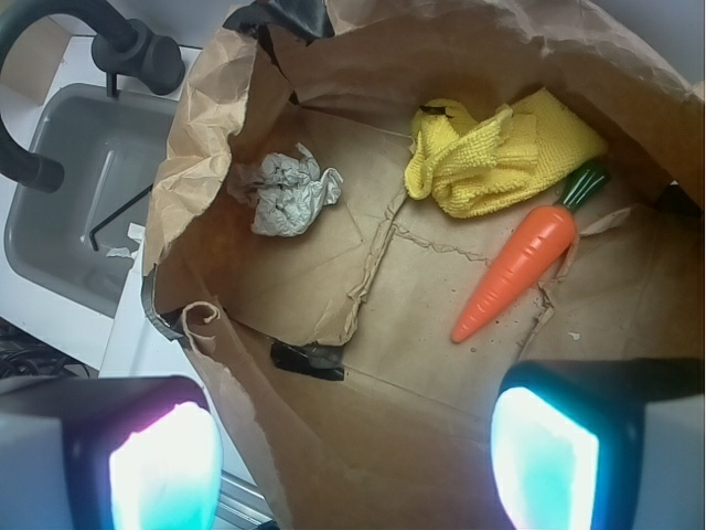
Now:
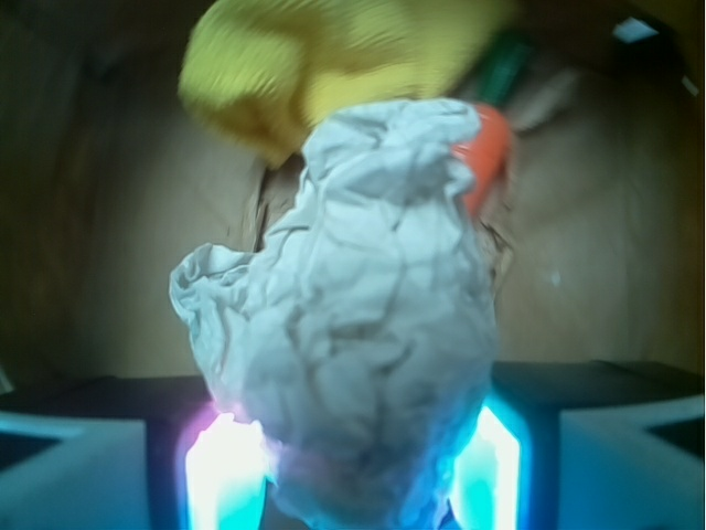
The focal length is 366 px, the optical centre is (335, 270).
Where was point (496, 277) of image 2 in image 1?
[538, 324]
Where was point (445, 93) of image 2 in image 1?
[538, 193]
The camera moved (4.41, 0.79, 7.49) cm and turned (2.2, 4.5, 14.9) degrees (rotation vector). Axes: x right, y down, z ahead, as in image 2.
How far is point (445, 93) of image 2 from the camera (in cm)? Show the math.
In image 1: (538, 193)
Lens distortion: small
Corrected for the turn = (538, 193) rotated by (-2.2, -4.5, -14.9) degrees = (477, 166)
Disparity in y = 166 - 93 = 73 px
Pixels from centre = 166 - 270 = -104 px
Depth = (focal length * move down - pixels from centre * move ahead) / disparity = (366 * 0.79 - (-104) * 7.49) / 73 = (289.14 - (-778.96)) / 73 = 1068.1 / 73 = 14.6 cm
